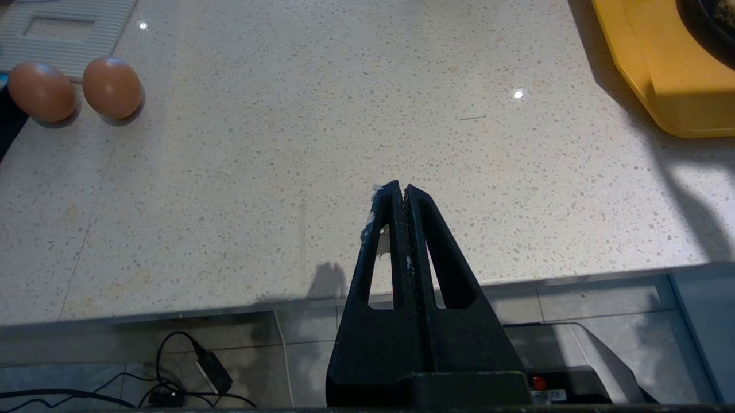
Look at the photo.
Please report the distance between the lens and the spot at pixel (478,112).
About 35.0 centimeters
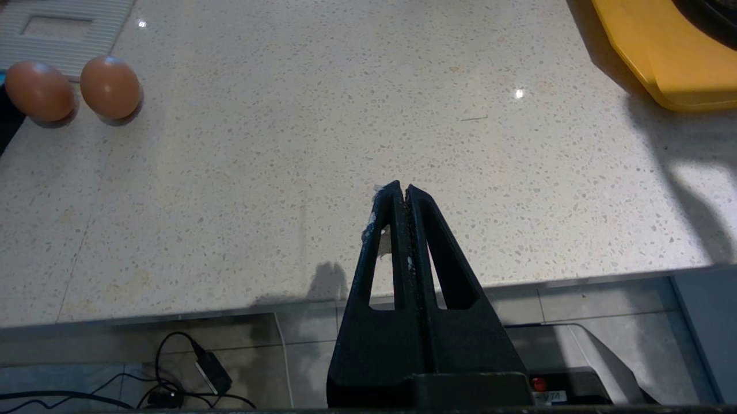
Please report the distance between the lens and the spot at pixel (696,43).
About 37.0 centimeters
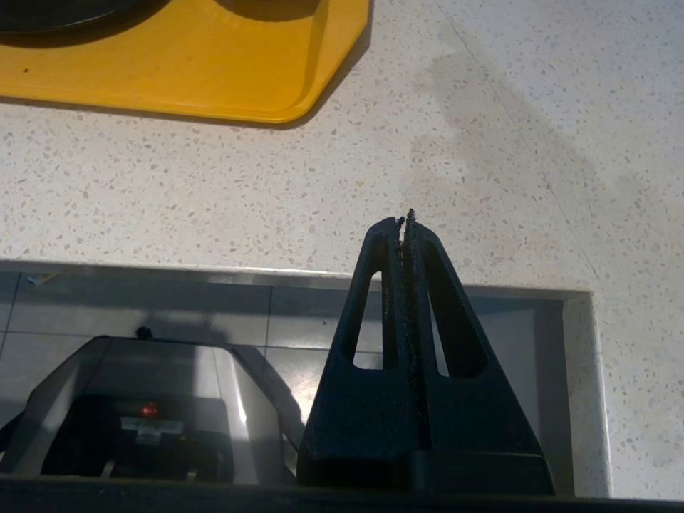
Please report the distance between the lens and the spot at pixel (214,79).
About 30.0 centimeters
